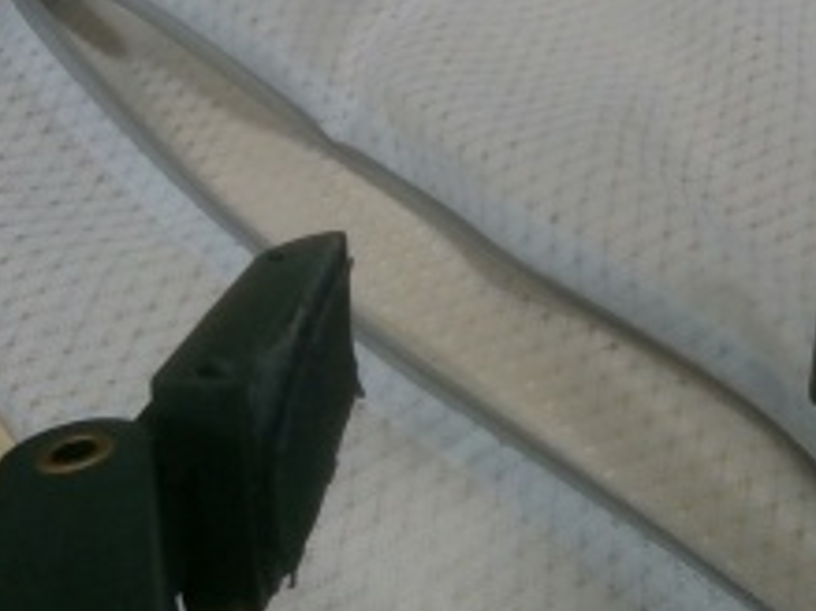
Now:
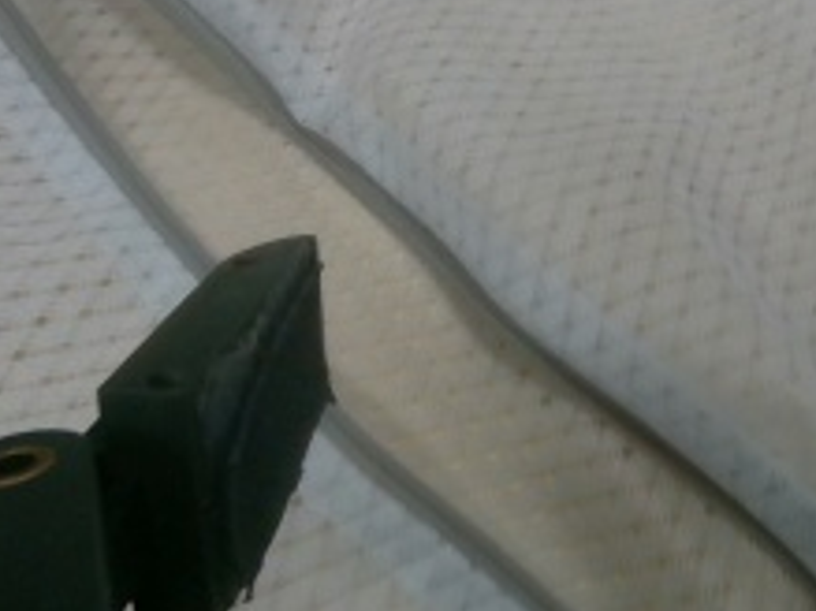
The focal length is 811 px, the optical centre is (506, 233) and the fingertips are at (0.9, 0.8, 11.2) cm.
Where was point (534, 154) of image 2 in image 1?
[516, 132]
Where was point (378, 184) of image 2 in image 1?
[397, 176]
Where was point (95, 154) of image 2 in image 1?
[176, 183]
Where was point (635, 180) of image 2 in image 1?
[593, 142]
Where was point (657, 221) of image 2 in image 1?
[618, 172]
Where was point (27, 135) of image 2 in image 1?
[124, 174]
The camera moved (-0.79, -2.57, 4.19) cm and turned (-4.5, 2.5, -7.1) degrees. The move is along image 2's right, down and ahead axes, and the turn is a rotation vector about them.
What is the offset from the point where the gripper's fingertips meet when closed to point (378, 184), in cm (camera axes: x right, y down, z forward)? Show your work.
Same point in image 1: (397, 176)
Lens distortion: small
Without the rotation = (397, 176) rotated by (4.5, -2.5, 7.1) degrees = (372, 96)
Parallax in y = 96 - 184 = -88 px
Pixels from centre = 96 - 233 = -137 px
Depth = (focal length * move down - pixels from centre * move ahead) / parallax = (811 * (-2.57) - (-137) * 4.19) / (-88) = (-2084.27 - (-574.03)) / (-88) = -1510.24 / (-88) = 17.2 cm
Right of the camera = (x - centre x) * depth / focal length = (378 - 506) * 17.2 / 811 = -2.7 cm
Down from the camera = (y - centre y) * depth / focal length = (184 - 233) * 17.2 / 811 = -1.0 cm
From the fingertips = (right, down, depth) - fingertips = (-2.7, -1.0, 17.2) - (0.9, 0.8, 11.2) = (-3.6, -1.8, 6.0) cm
Between the fingers? no
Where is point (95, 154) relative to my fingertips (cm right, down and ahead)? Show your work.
Same point in image 1: (176, 183)
Lens distortion: small
Without the rotation = (176, 183) rotated by (4.5, -2.5, 7.1) degrees = (144, 73)
Parallax in y = 73 - 154 = -81 px
Pixels from centre = 73 - 233 = -160 px
Depth = (focal length * move down - pixels from centre * move ahead) / parallax = (811 * (-2.57) - (-160) * 4.19) / (-81) = (-2084.27 - (-670.4)) / (-81) = -1413.87 / (-81) = 17.5 cm
Right of the camera = (x - centre x) * depth / focal length = (95 - 506) * 17.5 / 811 = -8.9 cm
Down from the camera = (y - centre y) * depth / focal length = (154 - 233) * 17.5 / 811 = -1.7 cm
From the fingertips = (right, down, depth) - fingertips = (-8.9, -1.7, 17.5) - (0.9, 0.8, 11.2) = (-9.8, -2.5, 6.3) cm
Between the fingers? no
